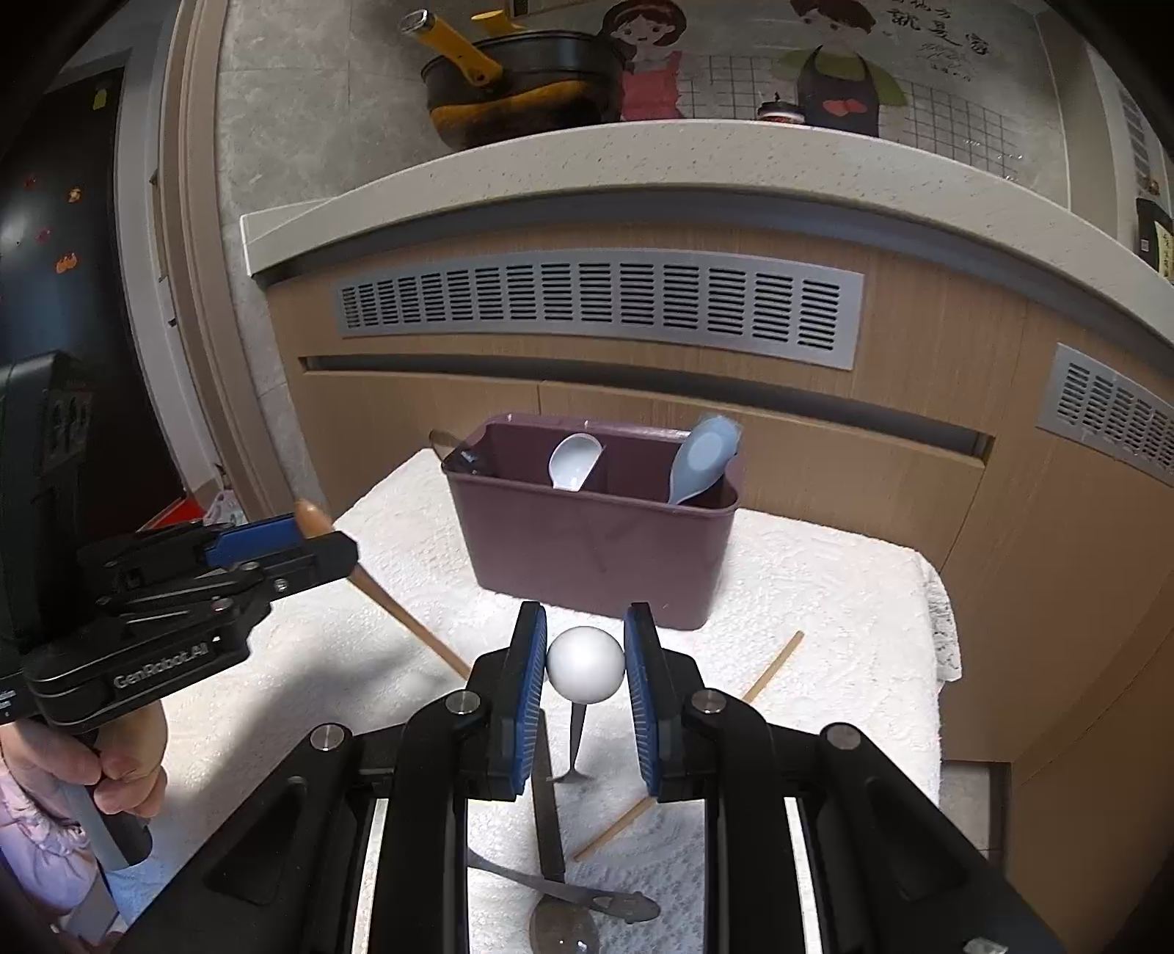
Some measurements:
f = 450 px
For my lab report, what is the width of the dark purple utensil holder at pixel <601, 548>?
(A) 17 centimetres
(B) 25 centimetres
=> A
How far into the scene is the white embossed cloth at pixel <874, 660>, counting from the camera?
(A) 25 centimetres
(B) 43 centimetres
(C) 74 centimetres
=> A
